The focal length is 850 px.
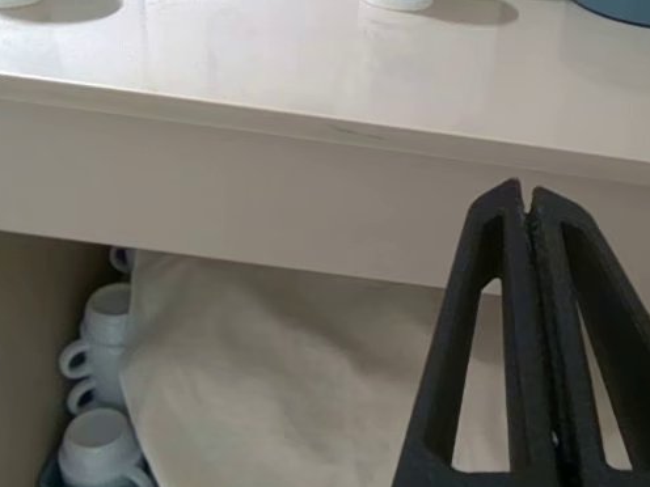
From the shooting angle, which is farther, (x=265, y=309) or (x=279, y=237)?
(x=265, y=309)

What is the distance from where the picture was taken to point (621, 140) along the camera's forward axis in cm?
45.4

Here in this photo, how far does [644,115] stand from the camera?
483 mm

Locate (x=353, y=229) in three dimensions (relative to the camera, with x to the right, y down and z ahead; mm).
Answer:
(18, -9, 499)

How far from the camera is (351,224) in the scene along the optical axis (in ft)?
1.63

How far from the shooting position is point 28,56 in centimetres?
50.2

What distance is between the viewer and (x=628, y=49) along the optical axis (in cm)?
57.7

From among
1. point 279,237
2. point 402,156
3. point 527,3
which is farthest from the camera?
point 527,3

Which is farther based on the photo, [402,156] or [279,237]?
[279,237]

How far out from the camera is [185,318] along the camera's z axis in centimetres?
79.3

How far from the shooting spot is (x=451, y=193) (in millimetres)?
470

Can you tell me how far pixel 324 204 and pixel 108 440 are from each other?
42.9 centimetres

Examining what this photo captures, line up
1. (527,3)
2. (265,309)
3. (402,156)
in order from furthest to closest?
(265,309)
(527,3)
(402,156)

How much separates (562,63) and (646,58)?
68 millimetres

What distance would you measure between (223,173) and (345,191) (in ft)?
0.22

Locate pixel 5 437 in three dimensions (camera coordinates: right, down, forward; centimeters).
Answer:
(-25.9, 16.1, 76.3)

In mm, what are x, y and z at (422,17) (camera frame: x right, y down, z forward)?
(70, -158, 600)

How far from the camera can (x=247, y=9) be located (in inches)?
23.19

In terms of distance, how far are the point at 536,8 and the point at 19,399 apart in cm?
53.4

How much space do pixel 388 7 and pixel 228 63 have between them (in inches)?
6.16

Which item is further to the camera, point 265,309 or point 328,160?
point 265,309

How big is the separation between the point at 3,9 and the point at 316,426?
1.321 ft

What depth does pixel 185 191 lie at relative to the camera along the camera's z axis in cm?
50.3
